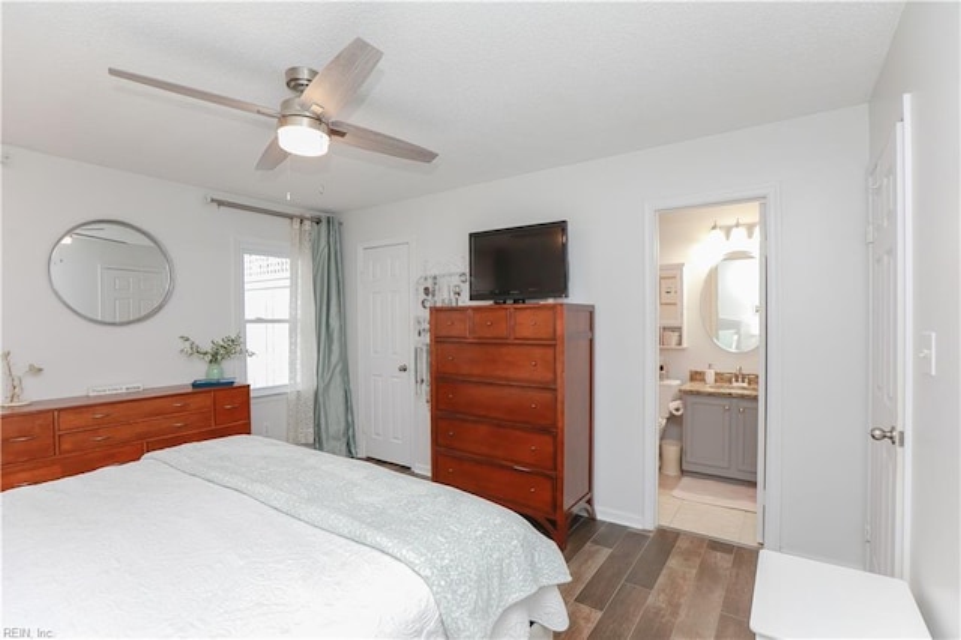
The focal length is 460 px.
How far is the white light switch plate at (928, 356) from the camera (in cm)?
136.2
